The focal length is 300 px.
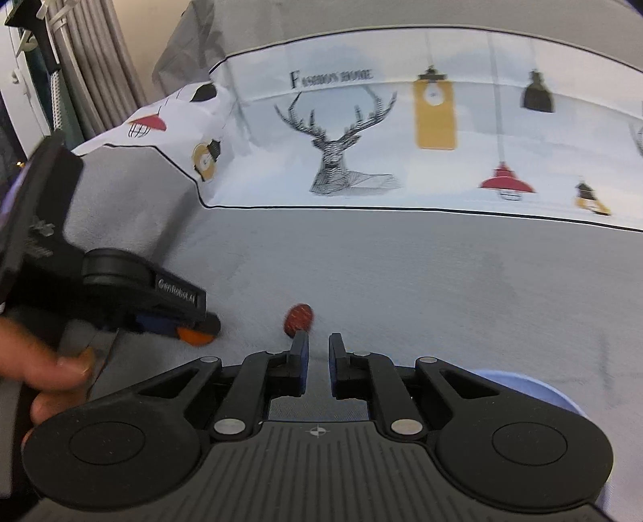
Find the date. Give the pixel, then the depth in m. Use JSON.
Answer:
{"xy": [298, 316], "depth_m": 0.254}

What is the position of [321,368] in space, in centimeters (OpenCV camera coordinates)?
(0.1, 7.8, 23.0)

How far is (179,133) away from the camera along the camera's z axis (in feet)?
1.25

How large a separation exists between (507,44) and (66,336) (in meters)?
0.58

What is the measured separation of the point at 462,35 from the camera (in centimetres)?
30.0

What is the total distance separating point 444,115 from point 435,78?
61mm

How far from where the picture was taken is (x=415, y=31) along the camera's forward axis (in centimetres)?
32.0

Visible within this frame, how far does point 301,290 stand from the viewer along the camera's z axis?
292mm

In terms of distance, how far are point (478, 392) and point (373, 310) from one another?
186 millimetres

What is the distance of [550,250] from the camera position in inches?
9.99

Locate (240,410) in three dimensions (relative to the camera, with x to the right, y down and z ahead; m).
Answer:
(-0.019, 0.033, 0.064)

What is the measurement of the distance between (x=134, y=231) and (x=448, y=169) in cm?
41.9

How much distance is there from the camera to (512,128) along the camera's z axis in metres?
0.34

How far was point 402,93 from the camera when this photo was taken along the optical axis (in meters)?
0.38

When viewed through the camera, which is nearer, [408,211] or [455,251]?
[455,251]

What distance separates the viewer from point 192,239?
0.39 m

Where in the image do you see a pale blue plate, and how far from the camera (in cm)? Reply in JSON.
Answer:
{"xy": [535, 388], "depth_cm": 15.3}

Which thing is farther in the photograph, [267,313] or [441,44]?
[441,44]

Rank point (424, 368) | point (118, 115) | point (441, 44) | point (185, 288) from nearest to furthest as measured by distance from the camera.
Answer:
point (424, 368)
point (185, 288)
point (441, 44)
point (118, 115)
